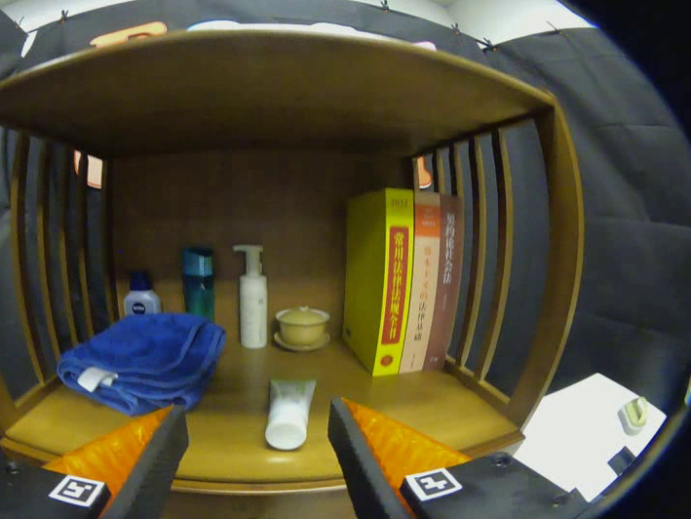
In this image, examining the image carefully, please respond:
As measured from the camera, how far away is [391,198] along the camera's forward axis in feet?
1.242

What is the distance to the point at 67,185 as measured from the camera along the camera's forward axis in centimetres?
30.6

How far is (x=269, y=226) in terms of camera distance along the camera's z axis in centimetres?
49.4

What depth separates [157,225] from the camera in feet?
1.460

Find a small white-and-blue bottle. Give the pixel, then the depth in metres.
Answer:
(139, 299), 0.415 metres

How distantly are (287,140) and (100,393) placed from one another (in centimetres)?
45.5

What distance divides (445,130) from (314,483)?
1.546 feet

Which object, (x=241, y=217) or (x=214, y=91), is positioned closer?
(x=214, y=91)

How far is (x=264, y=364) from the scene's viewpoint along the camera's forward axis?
1.335ft

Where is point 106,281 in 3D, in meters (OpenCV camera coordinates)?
(-0.380, 0.035, 0.409)

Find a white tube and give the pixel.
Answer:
(288, 413)

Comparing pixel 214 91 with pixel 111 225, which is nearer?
pixel 214 91

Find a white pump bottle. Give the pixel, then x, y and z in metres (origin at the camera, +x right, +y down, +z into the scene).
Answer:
(252, 299), at (-0.138, 0.068, 0.463)

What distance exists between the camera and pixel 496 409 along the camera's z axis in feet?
1.012

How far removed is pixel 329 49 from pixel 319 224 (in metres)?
0.341

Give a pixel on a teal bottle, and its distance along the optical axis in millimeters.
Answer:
(198,279), 443 millimeters

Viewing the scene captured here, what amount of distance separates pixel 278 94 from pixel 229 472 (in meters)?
0.406

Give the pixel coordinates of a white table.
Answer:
(589, 442)

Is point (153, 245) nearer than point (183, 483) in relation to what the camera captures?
No

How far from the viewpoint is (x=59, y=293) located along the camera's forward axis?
308mm

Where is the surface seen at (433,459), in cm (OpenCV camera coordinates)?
(3.7, 7.7, 8.9)

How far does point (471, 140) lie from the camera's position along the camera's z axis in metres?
0.387

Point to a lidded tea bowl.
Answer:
(302, 326)
